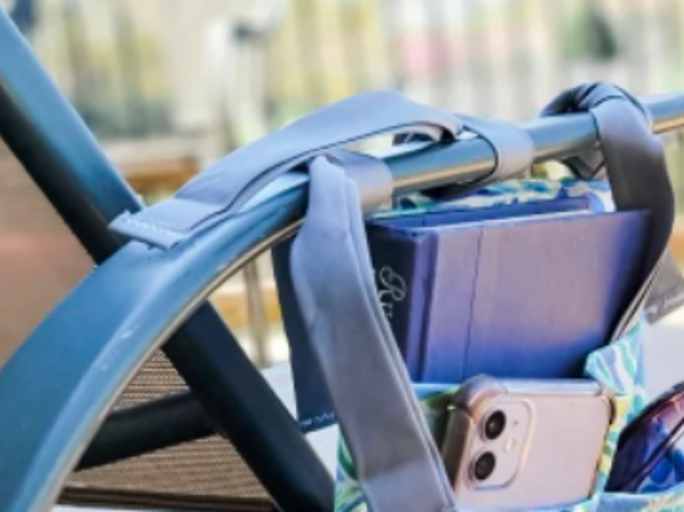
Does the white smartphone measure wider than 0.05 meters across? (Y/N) Y
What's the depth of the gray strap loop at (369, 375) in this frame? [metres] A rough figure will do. roughly 0.92 meters
